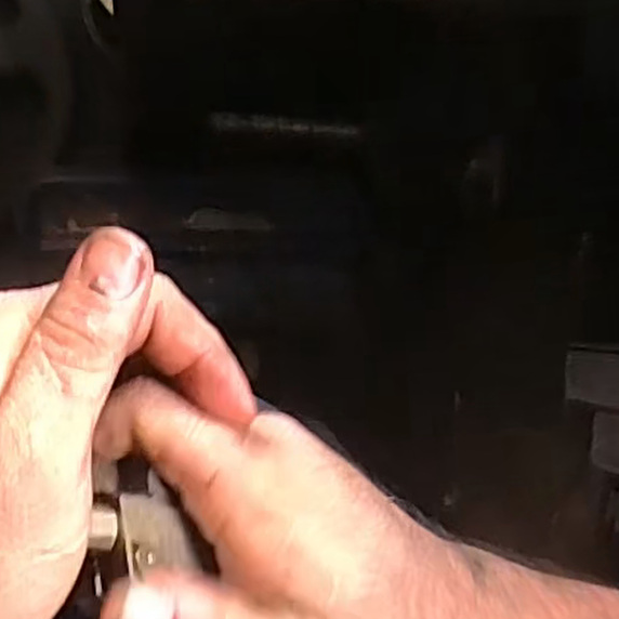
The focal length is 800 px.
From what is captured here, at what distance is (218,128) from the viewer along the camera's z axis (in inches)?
42.33

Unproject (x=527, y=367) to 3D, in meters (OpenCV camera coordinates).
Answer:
(0.369, 0.098, 1.392)

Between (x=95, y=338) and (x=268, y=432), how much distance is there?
0.068m

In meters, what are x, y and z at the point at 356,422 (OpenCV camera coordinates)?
(0.075, 0.187, 1.344)

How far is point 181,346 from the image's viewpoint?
8.58 inches

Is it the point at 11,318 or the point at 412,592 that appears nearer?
the point at 11,318

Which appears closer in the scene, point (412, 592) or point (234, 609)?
point (234, 609)

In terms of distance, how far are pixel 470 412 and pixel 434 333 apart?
5.97 inches

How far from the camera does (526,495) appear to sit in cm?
142.6

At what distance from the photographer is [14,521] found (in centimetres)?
17.0

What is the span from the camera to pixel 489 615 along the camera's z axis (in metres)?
0.249

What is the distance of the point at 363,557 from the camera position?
22.2 centimetres

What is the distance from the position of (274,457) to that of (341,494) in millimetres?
24

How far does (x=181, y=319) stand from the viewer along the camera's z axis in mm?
217

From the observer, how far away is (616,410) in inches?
51.43

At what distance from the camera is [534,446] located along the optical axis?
4.644 ft

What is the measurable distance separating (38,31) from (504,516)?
111.5cm

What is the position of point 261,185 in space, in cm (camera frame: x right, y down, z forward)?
(-7.0, -17.6, 113.1)

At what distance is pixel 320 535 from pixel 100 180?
0.912 meters

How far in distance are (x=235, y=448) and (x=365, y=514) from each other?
0.146 feet
